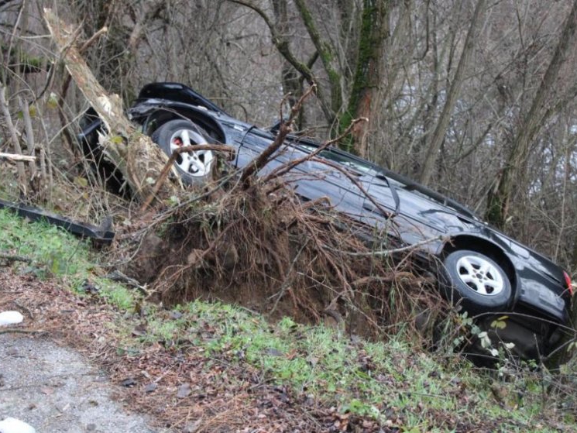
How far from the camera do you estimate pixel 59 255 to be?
5424mm

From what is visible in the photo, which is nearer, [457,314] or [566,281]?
[457,314]

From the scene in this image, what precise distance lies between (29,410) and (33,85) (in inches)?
252

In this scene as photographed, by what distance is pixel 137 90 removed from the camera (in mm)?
11862

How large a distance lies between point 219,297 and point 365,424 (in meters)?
2.61

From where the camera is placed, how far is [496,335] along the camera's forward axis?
638cm

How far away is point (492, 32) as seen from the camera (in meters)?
14.1

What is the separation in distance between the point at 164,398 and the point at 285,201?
2713 millimetres

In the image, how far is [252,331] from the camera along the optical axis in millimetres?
4762

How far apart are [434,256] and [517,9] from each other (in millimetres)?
8145

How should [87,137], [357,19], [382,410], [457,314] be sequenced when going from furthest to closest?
[357,19] > [87,137] > [457,314] > [382,410]

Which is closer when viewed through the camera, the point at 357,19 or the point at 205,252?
the point at 205,252

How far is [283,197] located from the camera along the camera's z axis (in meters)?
6.15

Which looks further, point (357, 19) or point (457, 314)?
point (357, 19)

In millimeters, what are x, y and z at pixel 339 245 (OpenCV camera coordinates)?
(484, 279, 6199)

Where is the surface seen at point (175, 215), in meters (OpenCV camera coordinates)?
(-1.08, -0.01, 6.23)

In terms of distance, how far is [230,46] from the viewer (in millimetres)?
13750

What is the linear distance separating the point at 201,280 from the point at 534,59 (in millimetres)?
9518

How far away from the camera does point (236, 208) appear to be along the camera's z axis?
19.7ft

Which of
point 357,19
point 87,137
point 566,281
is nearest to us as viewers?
point 566,281

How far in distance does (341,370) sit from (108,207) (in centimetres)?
423

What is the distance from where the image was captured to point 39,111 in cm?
776

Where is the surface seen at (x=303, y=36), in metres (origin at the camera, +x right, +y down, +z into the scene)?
(0.33, -4.04, 14.69)
